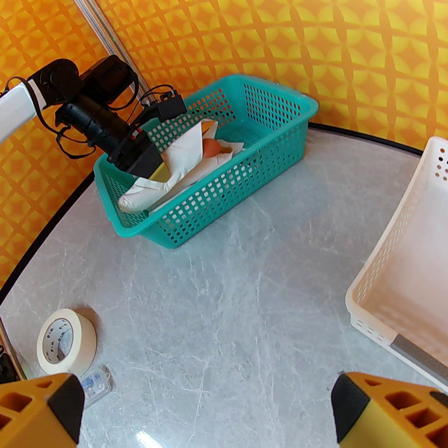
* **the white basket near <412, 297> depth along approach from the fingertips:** 6.1 in.
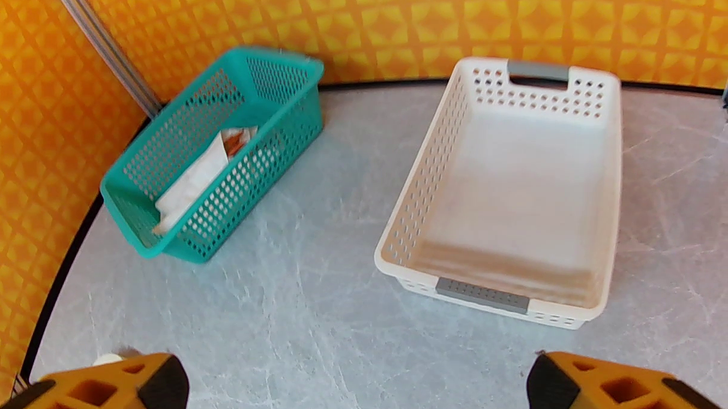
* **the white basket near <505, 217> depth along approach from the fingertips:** 11.5 in.
